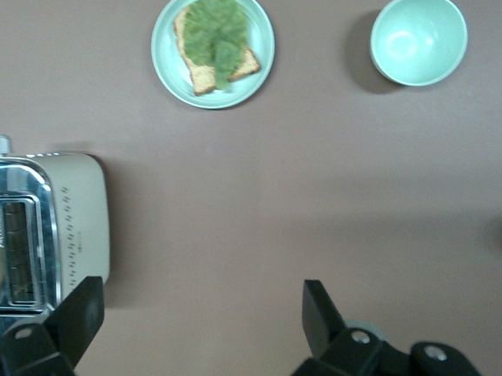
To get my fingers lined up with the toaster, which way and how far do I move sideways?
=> Left: 22.3 centimetres.
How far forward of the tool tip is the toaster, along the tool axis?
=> 27.0 centimetres.
